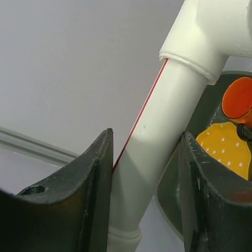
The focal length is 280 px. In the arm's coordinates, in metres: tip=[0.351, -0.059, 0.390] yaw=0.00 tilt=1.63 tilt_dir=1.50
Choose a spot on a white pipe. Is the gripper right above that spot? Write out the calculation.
White pipe: at (158, 117)
Going straight down, the gripper lands at: (147, 139)
Offset right in the image ≈ 0.018 m
Offset up in the image ≈ -0.001 m
Image right, in the arm's axes = (cos(yaw), sin(yaw)) = (cos(0.00), sin(0.00)) = (1.000, 0.000)
Image up, in the arm's axes = (-sin(yaw), cos(yaw)) = (0.000, 1.000)
Move = offset right × image right + offset up × image up = 0.018 × (1.000, 0.000) + (-0.001) × (0.000, 1.000) = (0.018, -0.001) m
Target = tip + move = (0.351, -0.059) + (0.018, -0.001) = (0.369, -0.060) m
Distance to move = √(0.018² + (-0.001)²) = 0.018 m
Lined up (within 0.02 m)? 0.018 < 0.02, so yes
